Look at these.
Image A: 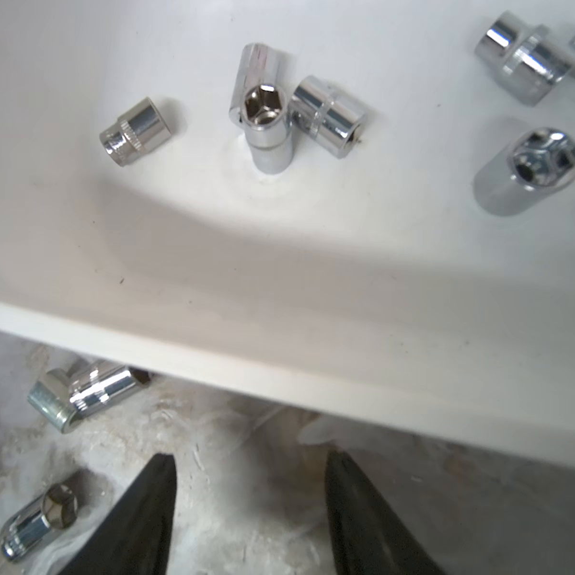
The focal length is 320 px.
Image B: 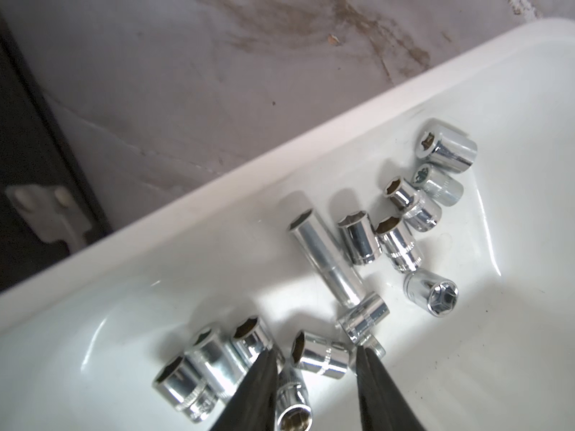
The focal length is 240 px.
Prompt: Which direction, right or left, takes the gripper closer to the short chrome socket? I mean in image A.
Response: right

